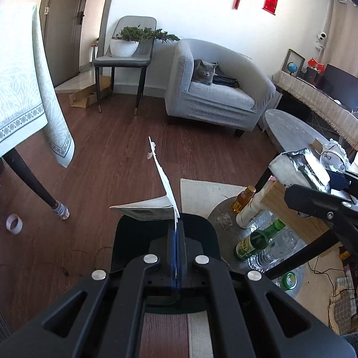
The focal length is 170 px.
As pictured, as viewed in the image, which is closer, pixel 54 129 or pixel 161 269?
pixel 161 269

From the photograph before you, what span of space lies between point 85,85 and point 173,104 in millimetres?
1372

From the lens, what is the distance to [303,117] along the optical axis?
1.368 meters

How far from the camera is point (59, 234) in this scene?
1.684 feet

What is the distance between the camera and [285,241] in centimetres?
35.1

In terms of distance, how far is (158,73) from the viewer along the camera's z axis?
4.477ft

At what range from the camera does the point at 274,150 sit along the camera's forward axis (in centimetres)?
135.8

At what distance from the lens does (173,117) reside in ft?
4.265

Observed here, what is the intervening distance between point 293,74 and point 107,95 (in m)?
1.933

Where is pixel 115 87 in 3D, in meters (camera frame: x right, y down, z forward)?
(-0.629, -0.916, 1.433)

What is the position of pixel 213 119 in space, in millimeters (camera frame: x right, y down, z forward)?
(244, -411, 1106)

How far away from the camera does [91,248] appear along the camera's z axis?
52.0 cm

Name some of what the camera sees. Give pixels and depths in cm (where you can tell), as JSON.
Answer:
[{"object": "pack", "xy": [298, 168], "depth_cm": 10.0}, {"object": "tape roll", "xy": [13, 223]}, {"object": "torn white folded paper", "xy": [166, 187]}, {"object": "black bin", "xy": [133, 237]}, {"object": "armchair", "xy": [218, 91], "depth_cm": 95.8}, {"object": "grey cat", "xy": [204, 72], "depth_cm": 85.3}]

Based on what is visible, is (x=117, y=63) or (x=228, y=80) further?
(x=228, y=80)

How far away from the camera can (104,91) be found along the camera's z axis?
1306mm

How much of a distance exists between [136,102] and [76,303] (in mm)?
1297

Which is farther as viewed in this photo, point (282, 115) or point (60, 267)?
point (60, 267)

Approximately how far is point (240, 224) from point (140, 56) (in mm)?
1303
